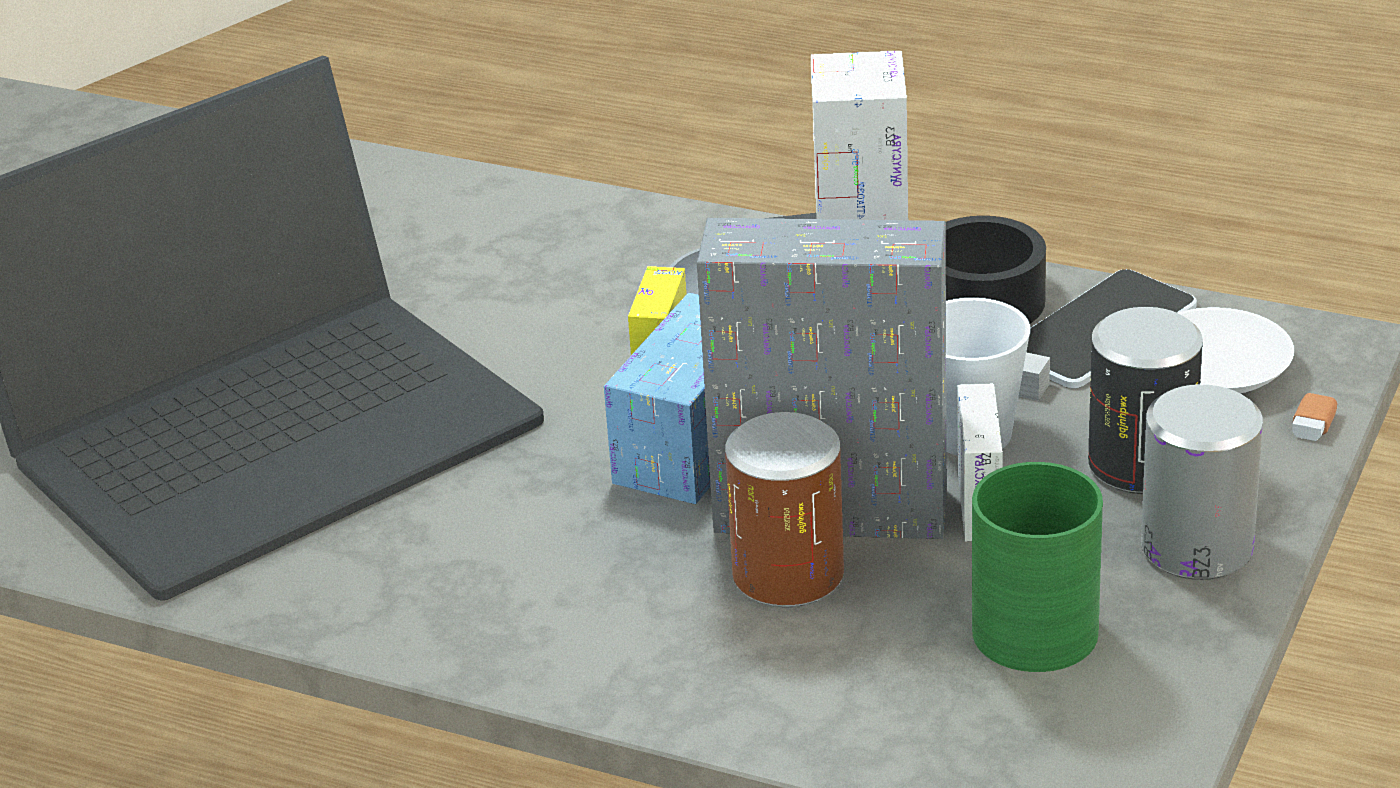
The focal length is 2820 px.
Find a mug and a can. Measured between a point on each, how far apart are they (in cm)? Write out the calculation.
Mug: pixel (1036, 574), depth ≈ 173.8 cm
Can: pixel (1130, 384), depth ≈ 188.1 cm
Offset in the image plane ≈ 14.2 cm
Depth offset = 188.1 − 173.8 = 14.3 cm
Total distance = √(offset in the image plane² + depth offset²) = √(14.2² + 14.3²) = 20.2 cm
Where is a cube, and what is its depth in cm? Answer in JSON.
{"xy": [1035, 376], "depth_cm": 202.3}
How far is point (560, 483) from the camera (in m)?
1.979
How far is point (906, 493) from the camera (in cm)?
188.3
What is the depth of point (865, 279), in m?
1.793
